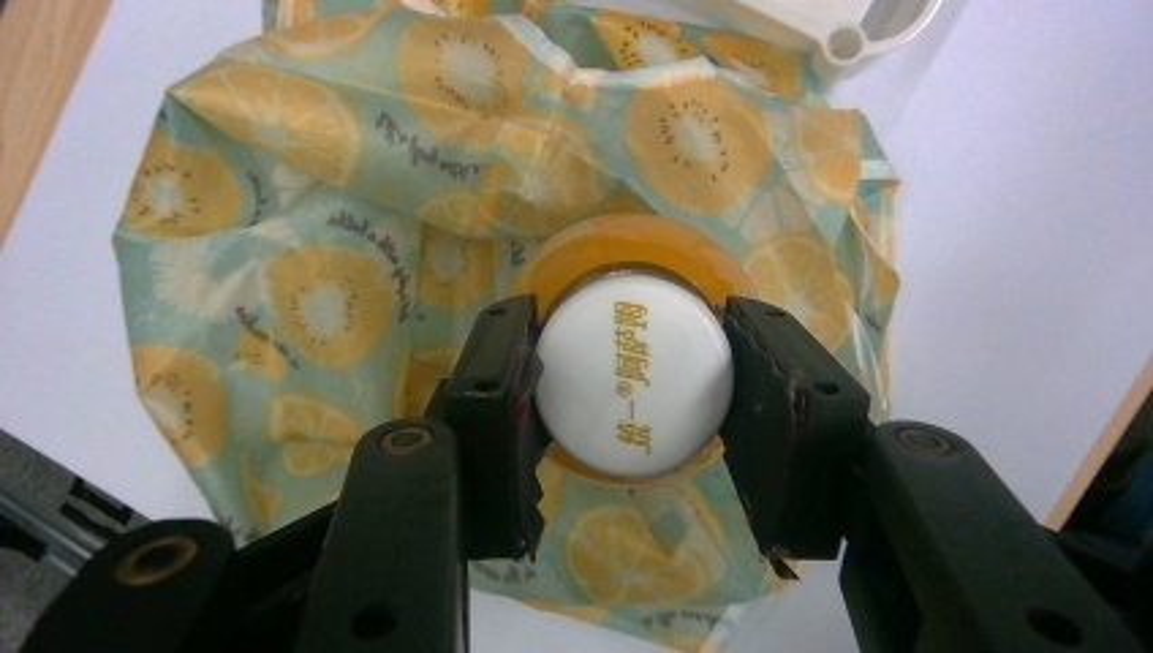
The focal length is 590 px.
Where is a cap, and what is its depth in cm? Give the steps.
Pixel: (634, 390)
Opposite edges: (629, 477), (641, 276)
Apparent size = sqrt((641 - 629)^2 + (477 - 276)^2) = 201 px
True size ≈ 3.2 cm
Depth = focal length * true size / apparent size = 590 * 3.2 / 201 = 9.4 cm
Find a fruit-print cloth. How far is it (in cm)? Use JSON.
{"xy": [395, 140], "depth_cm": 18.9}
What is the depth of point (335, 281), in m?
0.210
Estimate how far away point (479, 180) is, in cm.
19.8
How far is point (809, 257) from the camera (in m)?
0.197
